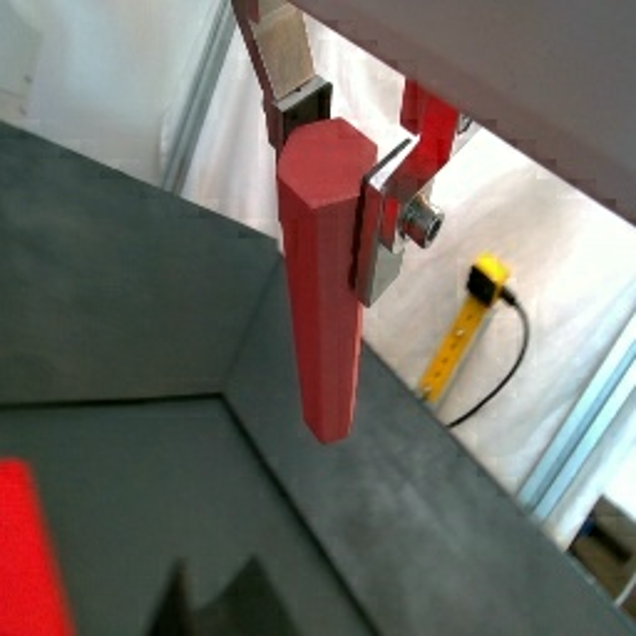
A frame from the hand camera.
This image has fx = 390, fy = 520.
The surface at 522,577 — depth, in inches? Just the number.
16.9
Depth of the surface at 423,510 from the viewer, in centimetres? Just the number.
46.8
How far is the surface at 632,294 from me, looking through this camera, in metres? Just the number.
0.498
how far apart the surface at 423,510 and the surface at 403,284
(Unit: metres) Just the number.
0.284
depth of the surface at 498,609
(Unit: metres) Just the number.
0.415
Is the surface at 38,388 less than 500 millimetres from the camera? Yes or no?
yes
